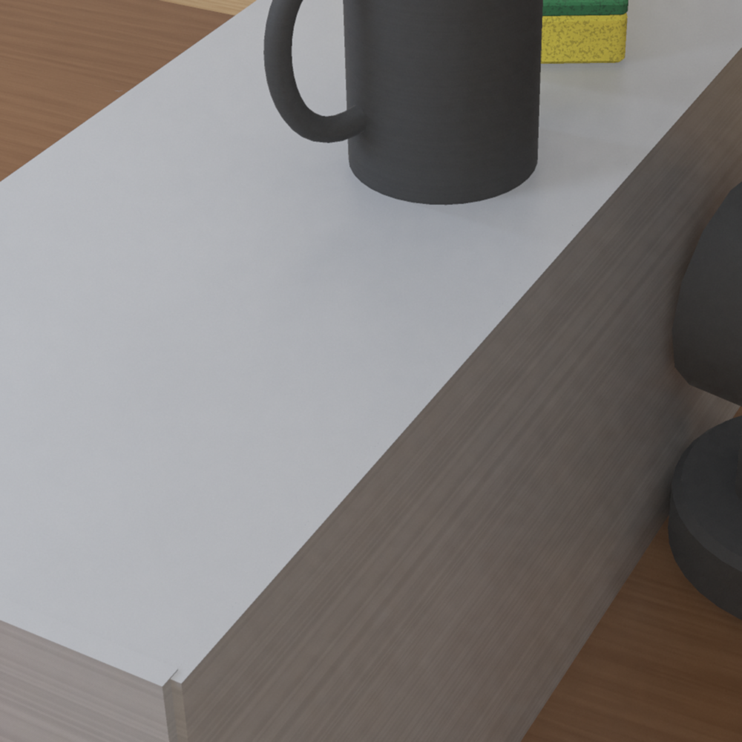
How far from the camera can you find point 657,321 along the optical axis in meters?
0.778

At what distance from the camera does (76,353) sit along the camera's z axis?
60.6 cm

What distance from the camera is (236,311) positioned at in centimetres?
62.4

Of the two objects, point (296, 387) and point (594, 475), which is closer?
point (296, 387)

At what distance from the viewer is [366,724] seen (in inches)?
23.95

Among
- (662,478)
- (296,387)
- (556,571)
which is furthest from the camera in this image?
(662,478)

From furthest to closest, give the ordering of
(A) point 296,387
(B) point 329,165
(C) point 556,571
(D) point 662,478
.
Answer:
1. (D) point 662,478
2. (C) point 556,571
3. (B) point 329,165
4. (A) point 296,387

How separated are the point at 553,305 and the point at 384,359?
3.43 inches

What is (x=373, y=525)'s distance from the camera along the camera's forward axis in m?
0.567

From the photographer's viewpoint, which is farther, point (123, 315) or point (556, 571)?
point (556, 571)

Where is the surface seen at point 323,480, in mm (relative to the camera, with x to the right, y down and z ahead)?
(-14, 33, 549)

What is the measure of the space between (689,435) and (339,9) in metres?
0.261

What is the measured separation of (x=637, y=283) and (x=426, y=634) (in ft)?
0.611

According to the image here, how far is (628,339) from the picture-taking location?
750 millimetres

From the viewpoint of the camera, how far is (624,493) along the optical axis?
0.806 m

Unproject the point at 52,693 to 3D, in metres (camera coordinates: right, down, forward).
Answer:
(-0.088, 0.089, 0.509)

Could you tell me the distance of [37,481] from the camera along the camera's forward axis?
55.2cm

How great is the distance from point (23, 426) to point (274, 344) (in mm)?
88

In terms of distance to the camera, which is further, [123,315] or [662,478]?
[662,478]

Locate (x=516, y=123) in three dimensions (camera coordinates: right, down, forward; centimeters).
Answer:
(5.3, -9.0, 67.0)

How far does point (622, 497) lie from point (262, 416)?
27.5 cm

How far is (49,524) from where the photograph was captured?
536 mm

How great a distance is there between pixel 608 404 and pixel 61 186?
9.27 inches
